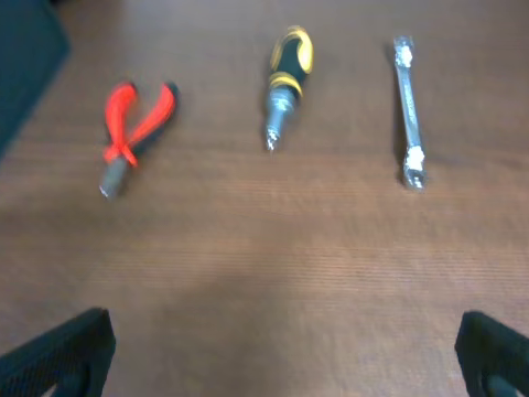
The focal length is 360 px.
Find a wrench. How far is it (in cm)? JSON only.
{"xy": [413, 164], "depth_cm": 25.3}
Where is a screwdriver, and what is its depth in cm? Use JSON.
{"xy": [291, 60], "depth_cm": 28.4}
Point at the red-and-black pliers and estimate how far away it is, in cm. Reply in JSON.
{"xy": [127, 147], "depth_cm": 25.0}
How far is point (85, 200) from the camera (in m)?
0.239
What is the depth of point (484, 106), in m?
0.298
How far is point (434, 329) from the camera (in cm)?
19.4
